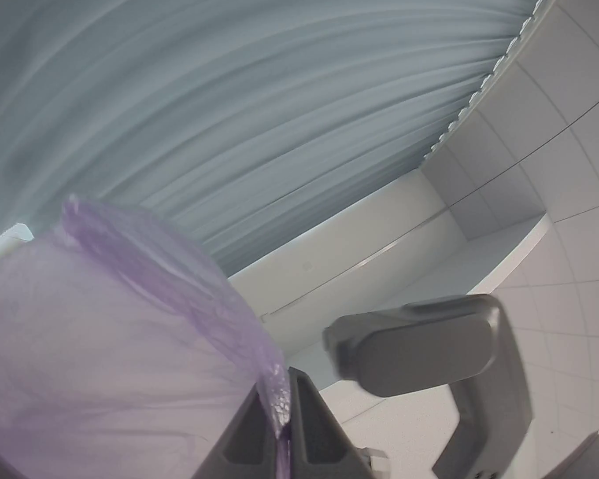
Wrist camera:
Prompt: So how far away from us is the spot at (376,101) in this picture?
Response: Somewhere near 96 centimeters.

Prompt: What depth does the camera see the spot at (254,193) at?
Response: I'd estimate 123 centimeters.

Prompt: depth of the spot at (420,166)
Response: Approximately 232 centimeters.

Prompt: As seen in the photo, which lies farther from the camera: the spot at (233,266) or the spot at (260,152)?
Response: The spot at (233,266) is deeper.

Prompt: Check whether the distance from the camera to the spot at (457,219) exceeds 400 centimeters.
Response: No.

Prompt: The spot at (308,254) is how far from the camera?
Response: Somewhere near 230 centimeters.

